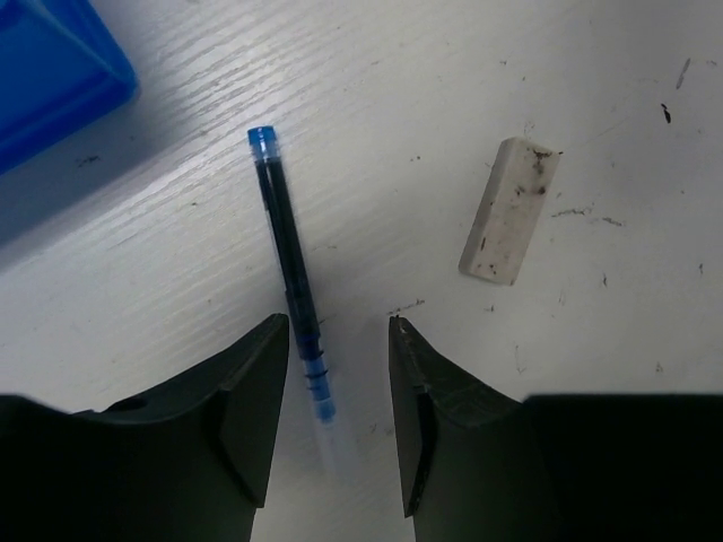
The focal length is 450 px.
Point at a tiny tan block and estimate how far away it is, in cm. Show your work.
Pixel: (523, 169)
Endpoints: (485, 278), (533, 143)
Apparent size = √((533 - 485)² + (278 - 143)²) = 143 px
Real size ≈ 5.4 cm
Depth = focal length × real size / apparent size = 450 × 5.4 / 143 = 17.0 cm
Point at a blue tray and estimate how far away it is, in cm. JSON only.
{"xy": [66, 73], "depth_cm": 11.2}
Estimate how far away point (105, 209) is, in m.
0.15
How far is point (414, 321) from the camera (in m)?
0.18
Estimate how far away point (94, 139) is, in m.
0.15
